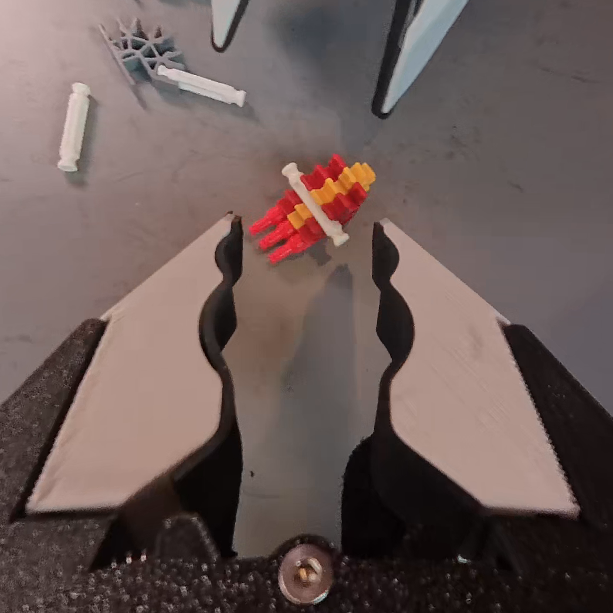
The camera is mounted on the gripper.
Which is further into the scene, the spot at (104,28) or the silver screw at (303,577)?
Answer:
The spot at (104,28), it's more distant.
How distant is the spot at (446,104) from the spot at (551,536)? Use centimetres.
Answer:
Roughly 18 cm in a straight line.
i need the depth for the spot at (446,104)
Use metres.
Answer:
Looks like 0.20 m.
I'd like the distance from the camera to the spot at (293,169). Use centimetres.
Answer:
16 cm from the camera.
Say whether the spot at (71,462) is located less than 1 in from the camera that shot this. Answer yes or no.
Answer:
No
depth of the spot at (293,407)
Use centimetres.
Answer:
That's 17 cm.
